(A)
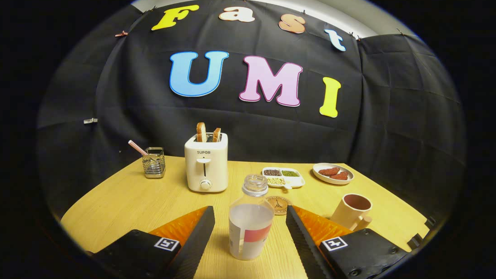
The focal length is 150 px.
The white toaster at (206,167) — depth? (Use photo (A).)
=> 36.7 centimetres
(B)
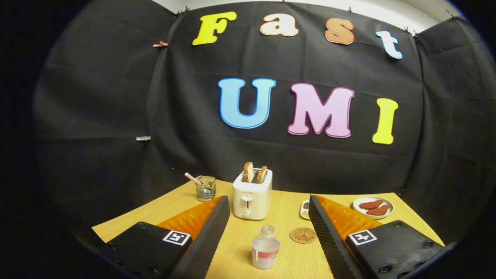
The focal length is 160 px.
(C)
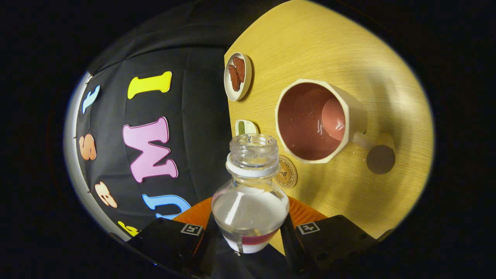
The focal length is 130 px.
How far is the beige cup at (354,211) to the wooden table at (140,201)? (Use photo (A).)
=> 48.9 centimetres
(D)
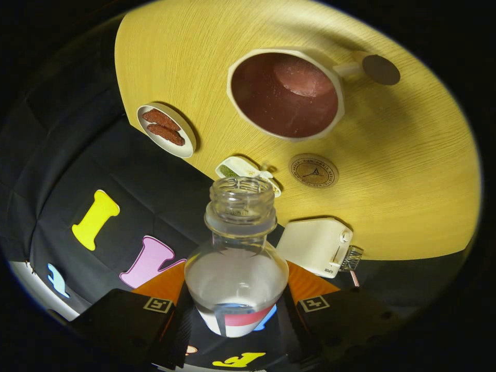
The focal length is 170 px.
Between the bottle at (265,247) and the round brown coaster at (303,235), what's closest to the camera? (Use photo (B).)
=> the bottle
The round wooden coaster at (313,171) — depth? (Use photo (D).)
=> 29.0 centimetres
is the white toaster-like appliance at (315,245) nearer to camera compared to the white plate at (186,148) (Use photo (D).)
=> yes
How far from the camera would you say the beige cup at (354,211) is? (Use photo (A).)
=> 19.5 centimetres
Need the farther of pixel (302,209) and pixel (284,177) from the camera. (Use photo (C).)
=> pixel (284,177)
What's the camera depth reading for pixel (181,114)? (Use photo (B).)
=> 91.5 centimetres
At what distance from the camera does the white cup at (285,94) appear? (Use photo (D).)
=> 15.6 centimetres
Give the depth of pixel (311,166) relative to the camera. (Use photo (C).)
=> 22.5 centimetres
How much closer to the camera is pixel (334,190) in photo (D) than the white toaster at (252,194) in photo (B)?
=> 17.7 centimetres
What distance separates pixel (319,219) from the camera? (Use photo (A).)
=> 9.7 centimetres
